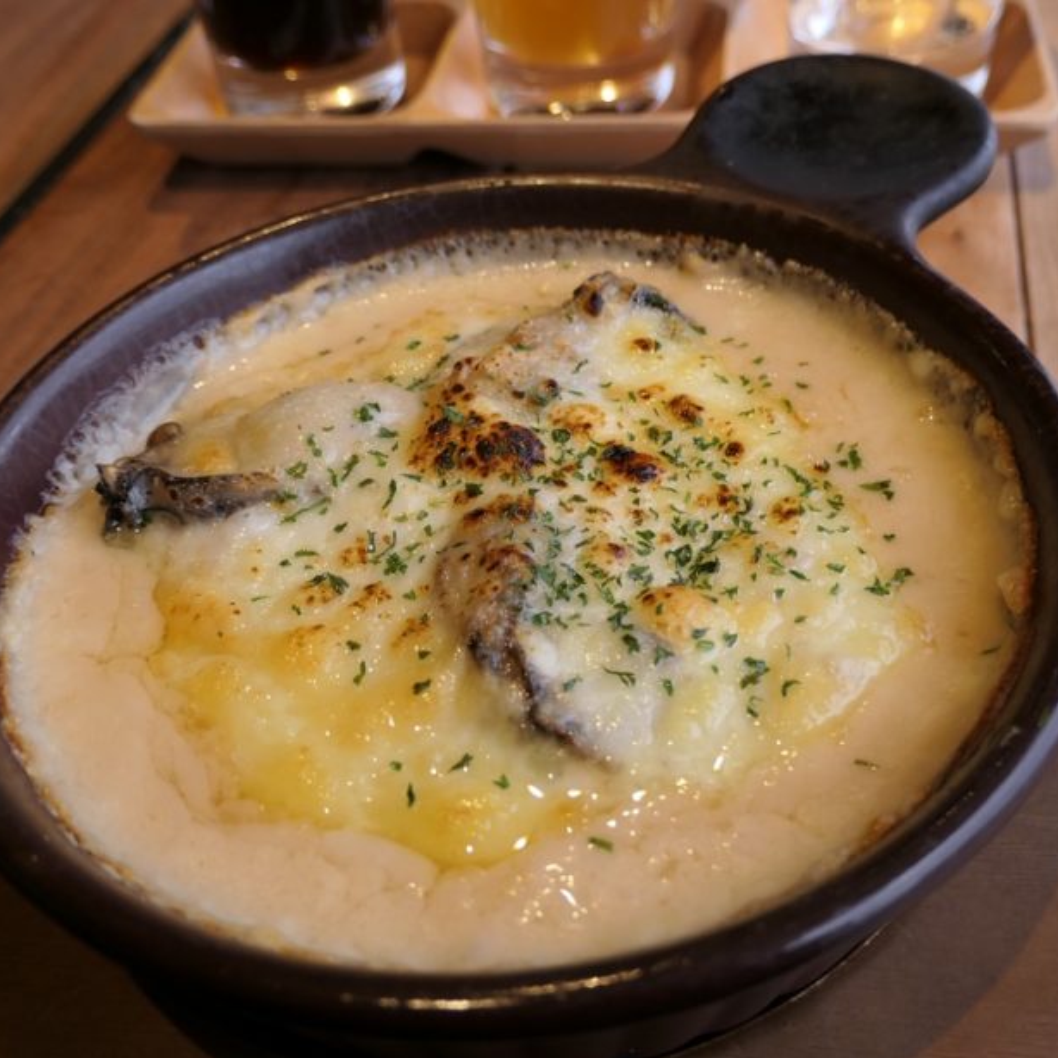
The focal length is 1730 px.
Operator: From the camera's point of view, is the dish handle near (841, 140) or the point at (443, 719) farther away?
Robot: the dish handle near (841, 140)
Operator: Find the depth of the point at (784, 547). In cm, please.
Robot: 26.6 centimeters
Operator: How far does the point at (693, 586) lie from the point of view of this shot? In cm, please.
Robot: 26.0 centimeters
